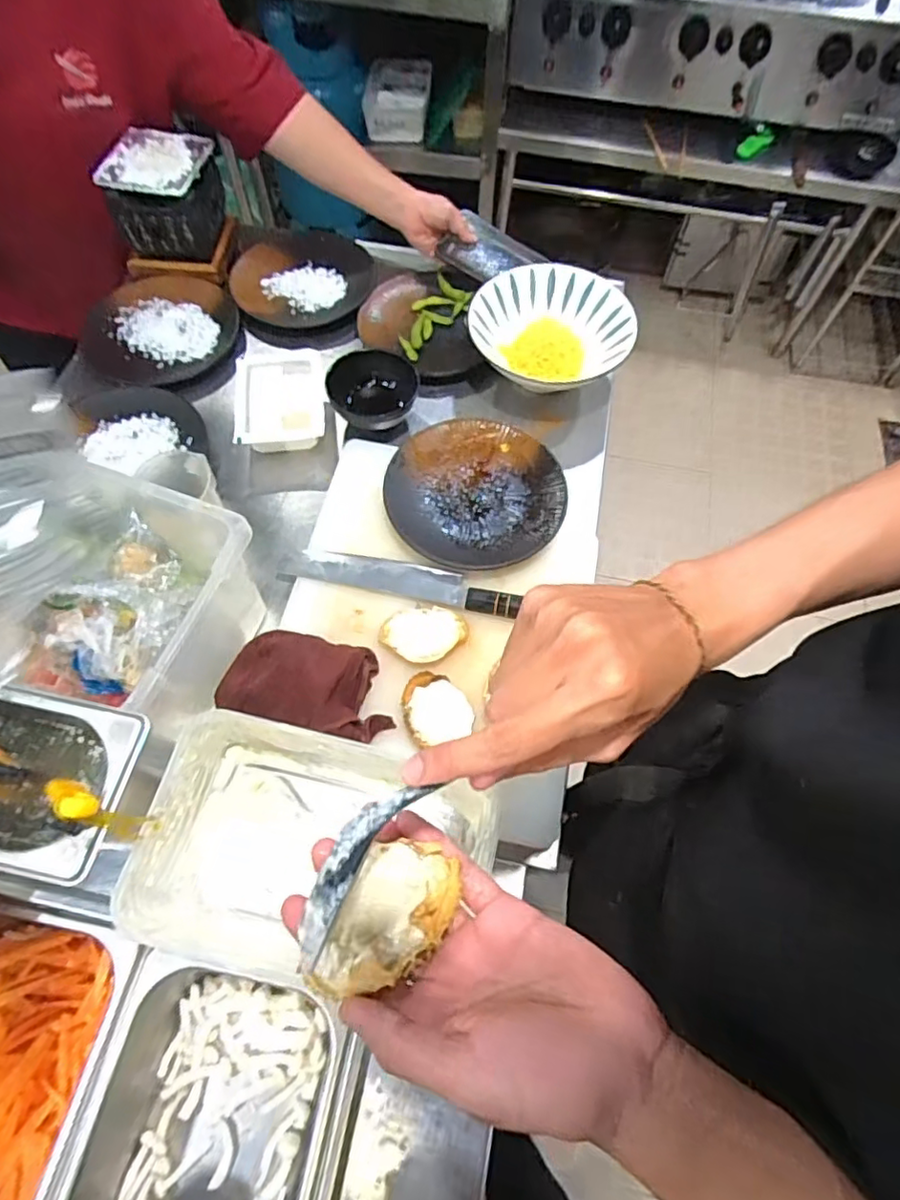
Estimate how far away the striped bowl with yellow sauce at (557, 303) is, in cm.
75.5
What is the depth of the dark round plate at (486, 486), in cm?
66.6
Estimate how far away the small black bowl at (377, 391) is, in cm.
72.7
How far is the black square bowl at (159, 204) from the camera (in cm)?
78.5
